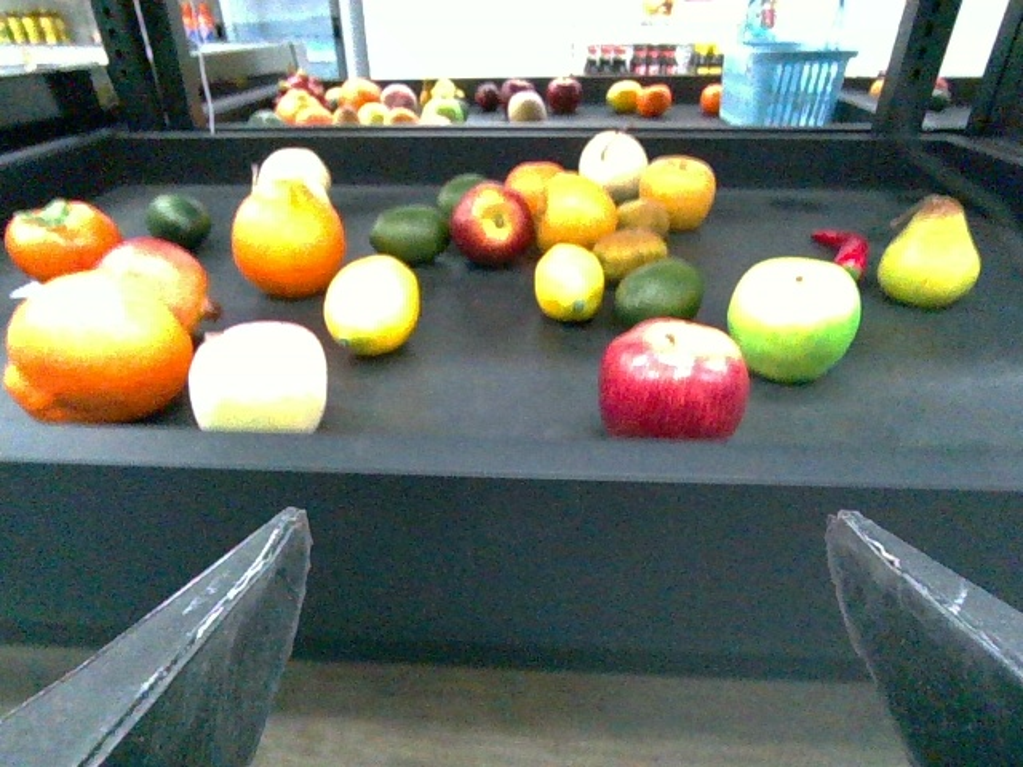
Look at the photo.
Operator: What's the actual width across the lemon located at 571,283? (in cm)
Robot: In reality, the lemon located at 571,283 is 5.8 centimeters wide.
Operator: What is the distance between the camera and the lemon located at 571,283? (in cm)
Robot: The lemon located at 571,283 has a depth from the camera of 51.2 centimeters.
